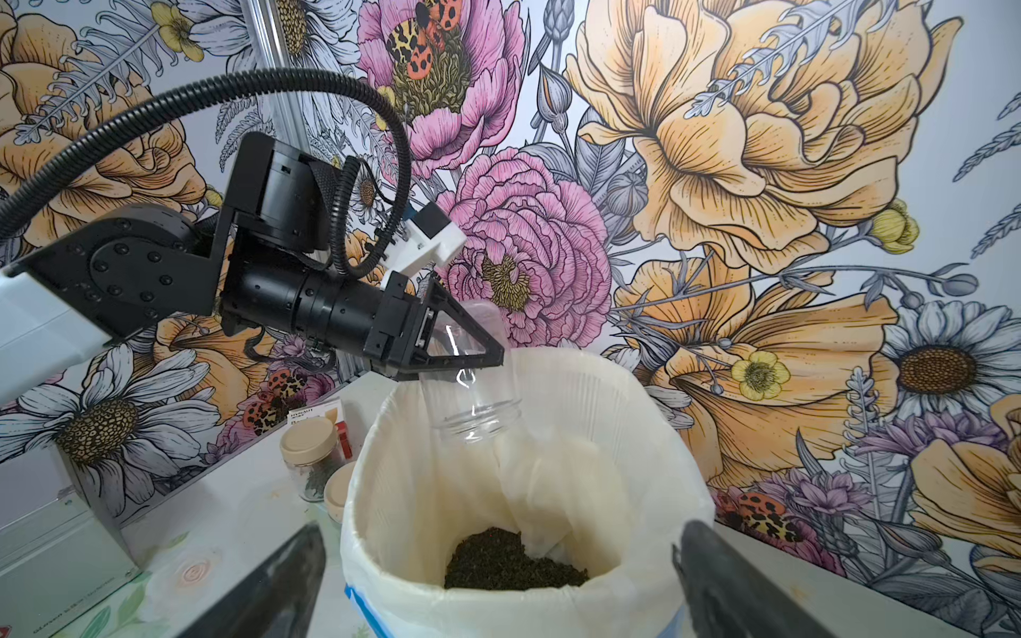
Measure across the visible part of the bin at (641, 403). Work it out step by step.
Real span: about 24.5 cm
Edges: (350, 492), (709, 492)
Span in pixels = 709 - 350 = 359 px
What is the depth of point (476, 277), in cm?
62.6
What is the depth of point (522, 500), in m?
0.472
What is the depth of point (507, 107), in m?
0.488
